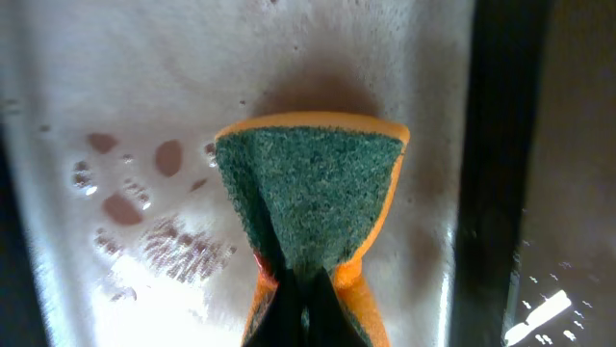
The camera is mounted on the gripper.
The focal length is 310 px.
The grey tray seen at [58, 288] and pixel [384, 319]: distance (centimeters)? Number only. 14.3
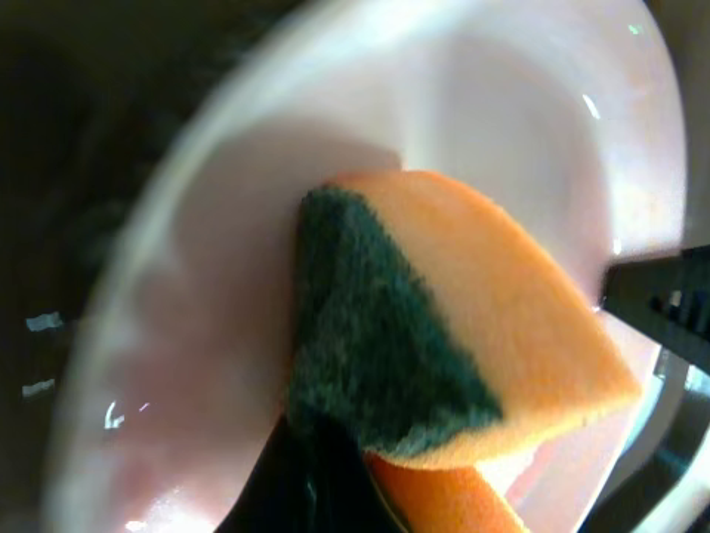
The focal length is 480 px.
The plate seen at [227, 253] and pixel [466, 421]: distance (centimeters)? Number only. 5.1
